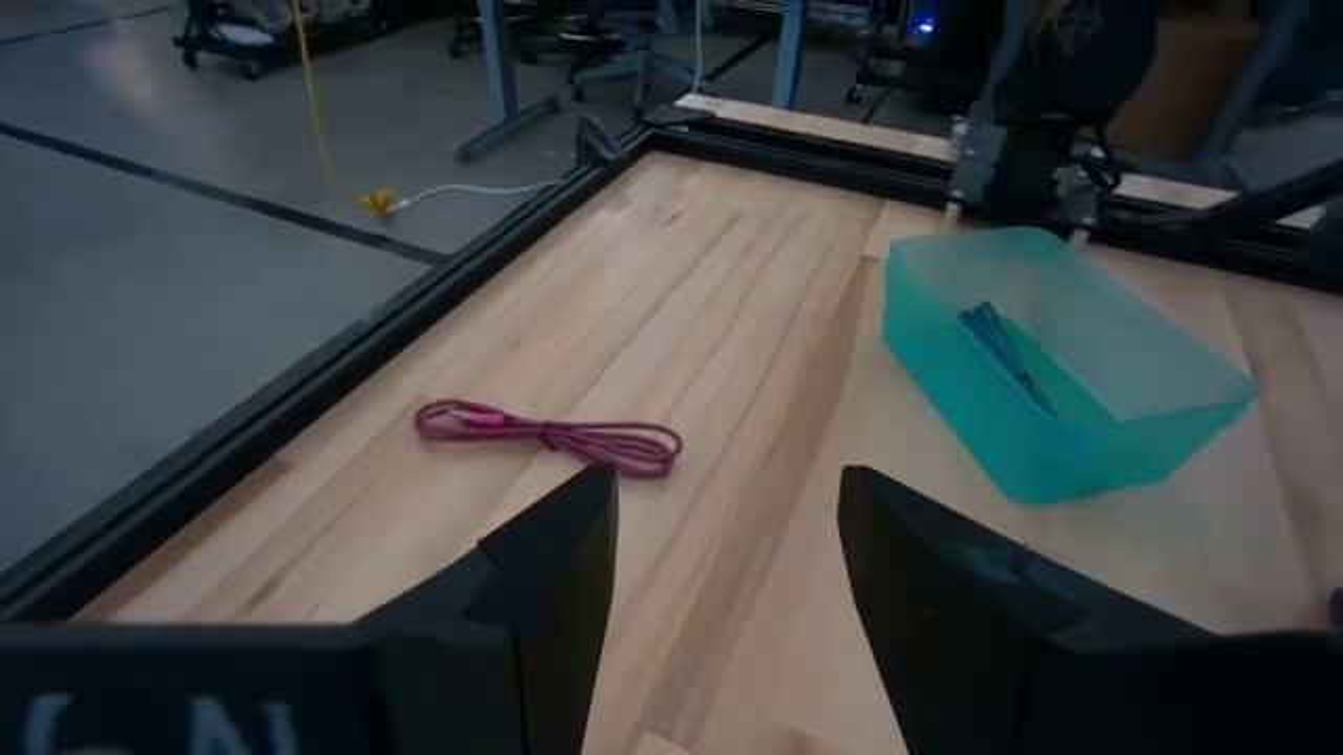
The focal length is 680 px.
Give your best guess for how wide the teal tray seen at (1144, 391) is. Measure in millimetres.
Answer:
200 mm
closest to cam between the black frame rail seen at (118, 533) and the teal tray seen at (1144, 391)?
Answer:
The black frame rail
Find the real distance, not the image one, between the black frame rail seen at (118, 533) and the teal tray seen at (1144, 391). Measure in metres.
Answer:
0.554 m
